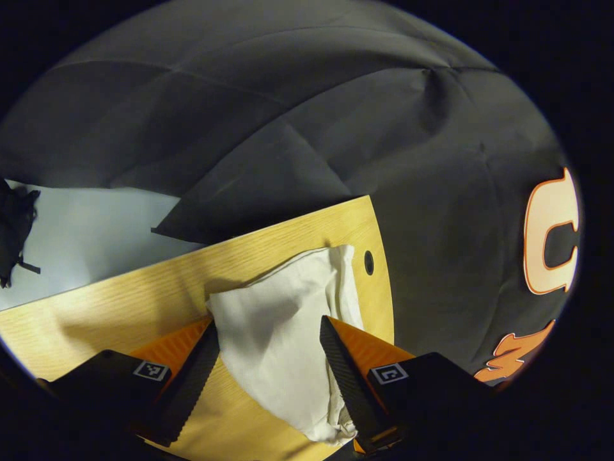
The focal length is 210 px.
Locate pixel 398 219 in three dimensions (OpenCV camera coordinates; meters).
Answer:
(0.181, -0.025, 0.377)

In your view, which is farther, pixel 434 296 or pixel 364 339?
pixel 434 296

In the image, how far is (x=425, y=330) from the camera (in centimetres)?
38.1

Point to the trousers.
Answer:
(280, 333)

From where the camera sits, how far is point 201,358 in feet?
0.256

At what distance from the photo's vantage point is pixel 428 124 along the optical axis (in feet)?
0.874

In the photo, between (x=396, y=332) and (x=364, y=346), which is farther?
(x=396, y=332)

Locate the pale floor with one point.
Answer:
(88, 237)

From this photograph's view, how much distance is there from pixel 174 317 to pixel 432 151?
42.4 cm

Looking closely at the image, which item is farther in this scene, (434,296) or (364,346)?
(434,296)

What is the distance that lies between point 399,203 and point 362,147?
13.9 centimetres

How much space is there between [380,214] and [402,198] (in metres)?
0.061

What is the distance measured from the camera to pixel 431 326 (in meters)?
0.369

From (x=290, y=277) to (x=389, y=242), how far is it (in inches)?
11.60

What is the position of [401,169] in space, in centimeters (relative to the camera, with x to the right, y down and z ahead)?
(17.9, -12.5, 33.5)

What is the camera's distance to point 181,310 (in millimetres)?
106

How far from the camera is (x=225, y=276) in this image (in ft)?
0.455

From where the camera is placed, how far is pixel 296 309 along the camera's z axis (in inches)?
6.81

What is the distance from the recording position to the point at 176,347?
76 mm
